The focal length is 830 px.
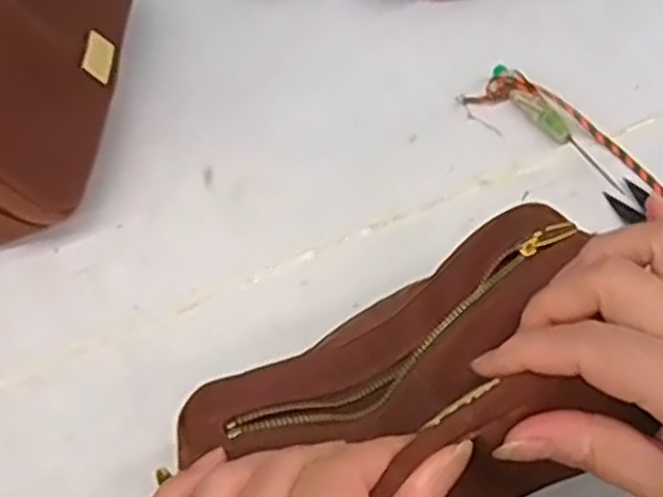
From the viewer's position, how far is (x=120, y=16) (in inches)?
20.22

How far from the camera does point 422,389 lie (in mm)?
309

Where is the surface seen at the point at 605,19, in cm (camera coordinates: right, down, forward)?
(17.0, -14.2, 50.4)

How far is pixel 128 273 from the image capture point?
0.447m

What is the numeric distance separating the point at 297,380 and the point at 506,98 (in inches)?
8.97

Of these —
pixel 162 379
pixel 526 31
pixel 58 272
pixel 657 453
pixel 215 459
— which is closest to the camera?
pixel 657 453

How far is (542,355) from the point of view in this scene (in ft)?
0.847

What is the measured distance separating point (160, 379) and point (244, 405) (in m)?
0.100

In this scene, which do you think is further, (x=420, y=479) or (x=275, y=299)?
(x=275, y=299)

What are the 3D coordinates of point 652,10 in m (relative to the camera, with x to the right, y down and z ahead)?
(0.201, -0.149, 0.506)

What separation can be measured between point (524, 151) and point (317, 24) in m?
0.168

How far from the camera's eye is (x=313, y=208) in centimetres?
45.3

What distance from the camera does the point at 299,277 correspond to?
0.425 m

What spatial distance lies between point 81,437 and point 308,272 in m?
0.128

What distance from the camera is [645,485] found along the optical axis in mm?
247

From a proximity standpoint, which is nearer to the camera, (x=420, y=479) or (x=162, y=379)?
(x=420, y=479)

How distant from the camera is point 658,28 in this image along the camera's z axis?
0.495 metres

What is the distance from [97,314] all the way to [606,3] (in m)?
0.351

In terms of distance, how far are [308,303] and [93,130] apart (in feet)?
0.490

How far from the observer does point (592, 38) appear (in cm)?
49.8

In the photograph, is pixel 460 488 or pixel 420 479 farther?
pixel 460 488

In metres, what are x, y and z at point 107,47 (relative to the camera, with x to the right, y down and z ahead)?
(-0.116, -0.106, 0.487)

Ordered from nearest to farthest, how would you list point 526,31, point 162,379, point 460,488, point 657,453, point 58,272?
point 657,453 → point 460,488 → point 162,379 → point 58,272 → point 526,31
